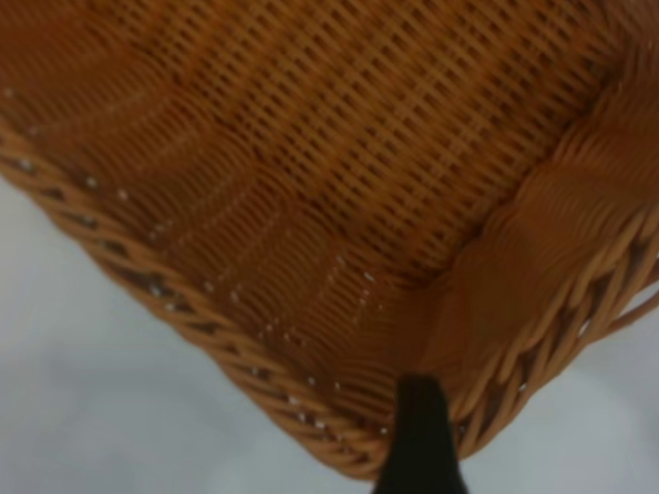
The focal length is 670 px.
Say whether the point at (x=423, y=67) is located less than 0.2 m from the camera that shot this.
no
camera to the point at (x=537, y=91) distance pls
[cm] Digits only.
24.8
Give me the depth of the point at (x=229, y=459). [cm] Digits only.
31.4
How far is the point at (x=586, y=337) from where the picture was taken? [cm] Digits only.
17.9
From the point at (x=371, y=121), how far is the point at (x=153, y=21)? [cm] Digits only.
9.7
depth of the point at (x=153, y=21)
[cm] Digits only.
27.2
